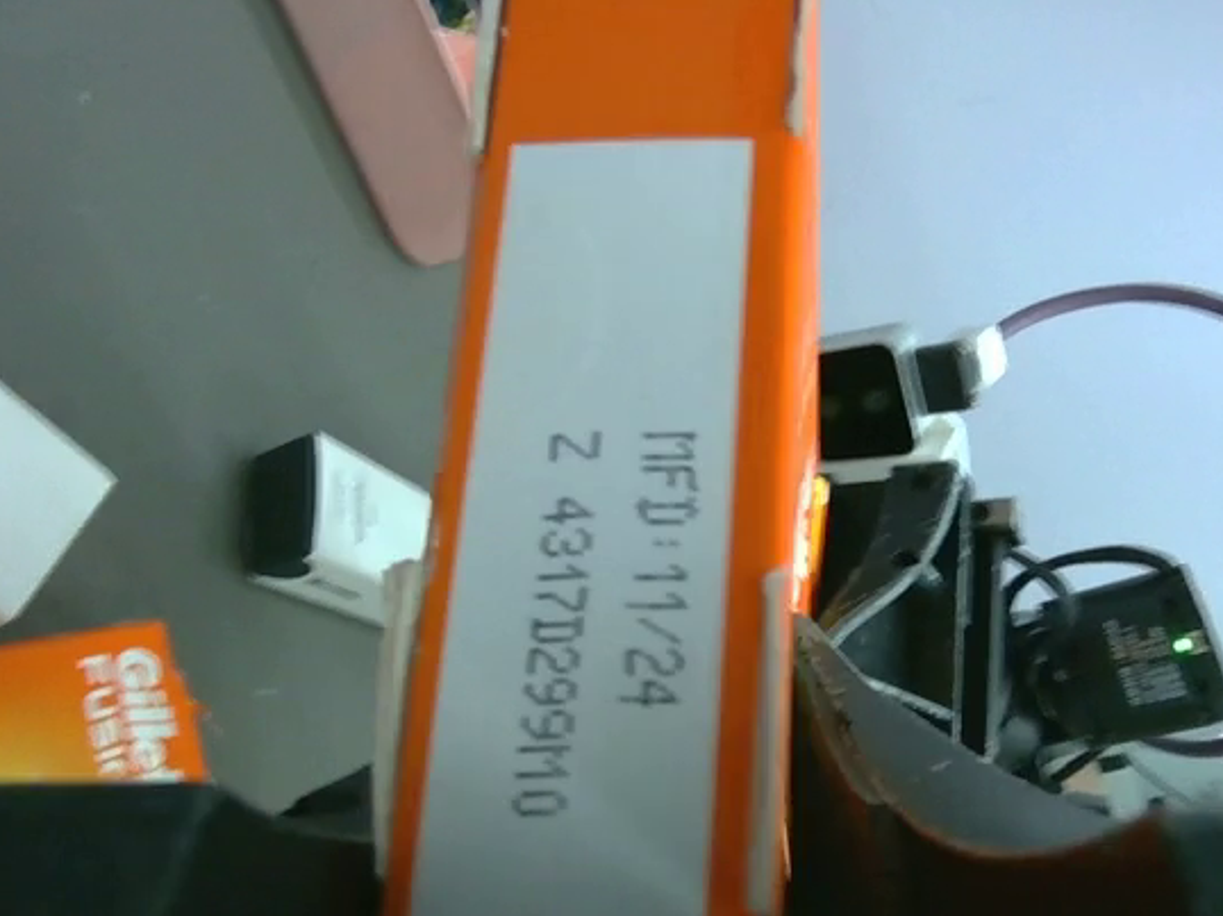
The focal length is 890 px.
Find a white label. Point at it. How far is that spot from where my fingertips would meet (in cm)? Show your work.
Where the fingertips would meet: pixel (683, 634), depth ≈ 14.9 cm
White label: pixel (598, 610), depth ≈ 7.8 cm
Forward = object depth - fingertip depth = 7.8 - 14.9 = -7.1 cm
Right of the fingertips ≈ -0.8 cm
Down from the fingertips ≈ -1.1 cm
Straight-line distance = √(forward² + right² + down²) = √((-7.1)² + (-0.8)² + (-1.1)²) = 7.2 cm
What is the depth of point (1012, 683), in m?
0.313
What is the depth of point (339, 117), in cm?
49.4
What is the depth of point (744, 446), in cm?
8.2
